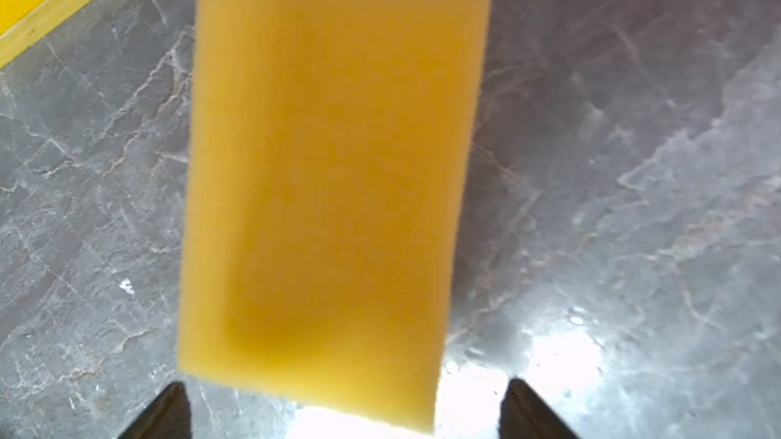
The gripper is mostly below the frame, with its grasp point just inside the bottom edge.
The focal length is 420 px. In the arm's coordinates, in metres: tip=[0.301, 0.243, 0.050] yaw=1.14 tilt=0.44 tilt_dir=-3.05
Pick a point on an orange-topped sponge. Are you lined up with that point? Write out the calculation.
Orange-topped sponge: at (282, 56)
Going straight down, the gripper lands at: (351, 387)
Error right in the image ≈ -0.017 m
Error up in the image ≈ 0.076 m
Image right, in the arm's axes = (cos(yaw), sin(yaw)) = (cos(1.14), sin(1.14)) = (0.418, 0.909)
Image up, in the arm's axes = (-sin(yaw), cos(yaw)) = (-0.909, 0.418)
Move = error right * image right + error up * image up = -0.017 * (0.418, 0.909) + 0.076 * (-0.909, 0.418) = (-0.076, 0.016) m
Goal = tip + move = (0.301, 0.243) + (-0.076, 0.016) = (0.225, 0.259) m
Distance to move = sqrt((-0.076)^2 + 0.016^2) = 0.078 m
Lined up (within 0.02 m)? 0.078 >= 0.02, so no
